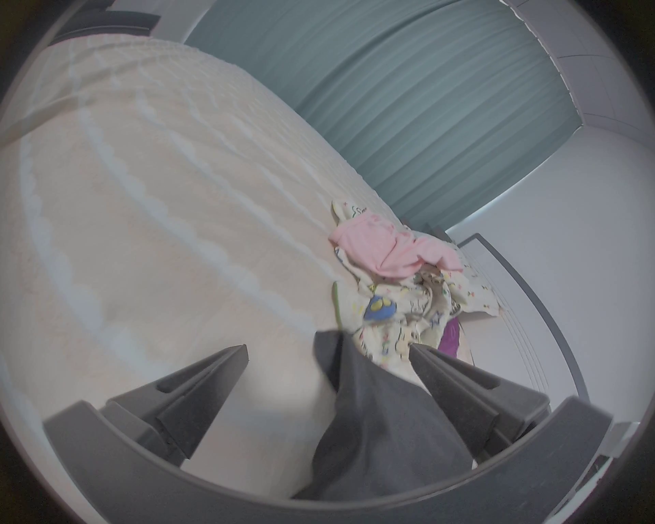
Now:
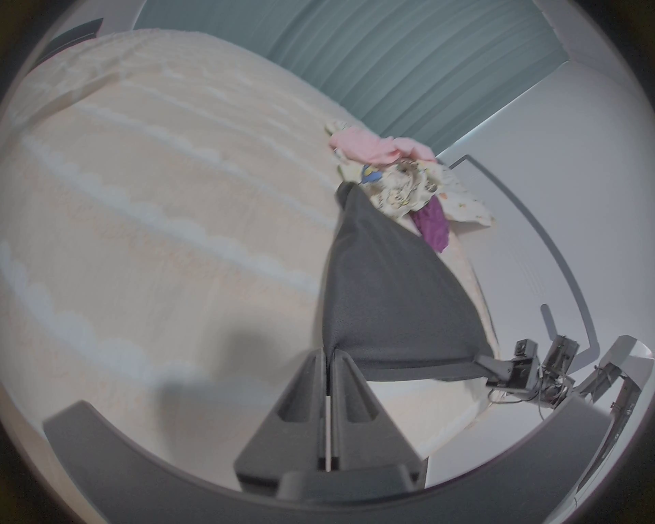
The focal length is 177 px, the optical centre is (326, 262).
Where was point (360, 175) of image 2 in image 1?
[364, 312]
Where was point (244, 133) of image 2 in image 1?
[177, 239]
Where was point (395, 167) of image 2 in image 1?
[412, 278]
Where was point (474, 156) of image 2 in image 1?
[484, 235]
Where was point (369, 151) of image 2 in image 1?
[382, 257]
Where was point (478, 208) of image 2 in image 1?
[487, 296]
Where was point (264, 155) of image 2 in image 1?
[195, 296]
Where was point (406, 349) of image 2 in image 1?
out of view
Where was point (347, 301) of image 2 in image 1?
out of view
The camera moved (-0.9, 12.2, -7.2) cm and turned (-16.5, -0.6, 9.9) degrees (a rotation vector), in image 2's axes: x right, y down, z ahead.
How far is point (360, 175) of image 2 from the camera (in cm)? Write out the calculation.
Same point in image 1: (364, 312)
Lens distortion: too large to triangulate
Depth by eye ≈ 24.4 cm
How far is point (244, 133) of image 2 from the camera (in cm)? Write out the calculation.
Same point in image 1: (177, 239)
Lens distortion: too large to triangulate
Depth by eye ≈ 16.3 cm
